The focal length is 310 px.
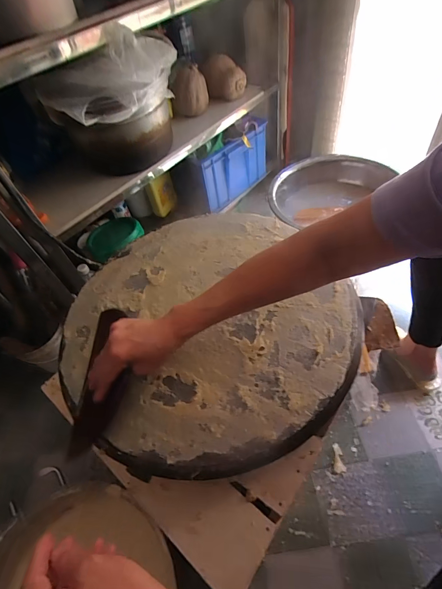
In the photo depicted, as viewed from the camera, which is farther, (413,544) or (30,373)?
(30,373)

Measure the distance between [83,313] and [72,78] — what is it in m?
0.489

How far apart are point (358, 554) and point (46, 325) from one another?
0.956 meters

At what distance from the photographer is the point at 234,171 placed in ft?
3.942

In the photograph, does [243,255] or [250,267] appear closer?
[250,267]

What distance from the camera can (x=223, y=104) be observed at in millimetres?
1051

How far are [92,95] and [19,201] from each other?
0.923ft

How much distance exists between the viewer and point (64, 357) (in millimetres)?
501

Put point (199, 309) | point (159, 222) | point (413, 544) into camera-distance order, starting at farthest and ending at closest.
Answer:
1. point (159, 222)
2. point (413, 544)
3. point (199, 309)

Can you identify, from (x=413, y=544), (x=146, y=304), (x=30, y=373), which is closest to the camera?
(x=146, y=304)

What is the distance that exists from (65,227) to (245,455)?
68.2 centimetres

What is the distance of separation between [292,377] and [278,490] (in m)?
0.227

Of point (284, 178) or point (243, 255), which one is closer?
point (243, 255)

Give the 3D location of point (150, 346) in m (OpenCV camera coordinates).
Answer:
(-0.088, 0.064, 0.383)

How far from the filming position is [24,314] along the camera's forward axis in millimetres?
884

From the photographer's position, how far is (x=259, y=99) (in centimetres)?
112.7

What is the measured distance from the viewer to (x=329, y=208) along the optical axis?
845 millimetres

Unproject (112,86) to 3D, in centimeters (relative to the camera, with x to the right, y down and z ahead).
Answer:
(-23.5, -45.0, 66.9)

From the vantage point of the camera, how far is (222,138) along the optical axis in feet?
3.556

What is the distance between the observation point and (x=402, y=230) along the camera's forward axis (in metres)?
0.277

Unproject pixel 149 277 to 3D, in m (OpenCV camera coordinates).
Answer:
(-0.133, -0.031, 0.575)

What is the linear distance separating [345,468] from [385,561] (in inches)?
6.68

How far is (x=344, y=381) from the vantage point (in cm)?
42.0
